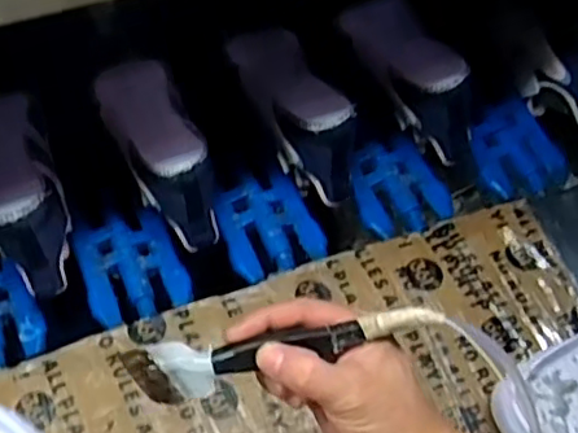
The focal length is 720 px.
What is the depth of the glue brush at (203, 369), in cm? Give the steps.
Opposite edges: (123, 368), (446, 321)
Real size across the line of sight ≈ 18.4 cm
Size in the image = sqrt((446 - 123)^2 + (368 - 321)^2) = 326 px
Depth = focal length * real size / size in the image = 720 * 18.4 / 326 = 40.6 cm
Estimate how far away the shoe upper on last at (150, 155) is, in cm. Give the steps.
Opposite edges: (119, 64), (213, 245)
Real size across the line of sight ≈ 19.3 cm
Size in the image = sqrt((213 - 119)^2 + (245 - 64)^2) = 204 px
Depth = focal length * real size / size in the image = 720 * 19.3 / 204 = 68.1 cm
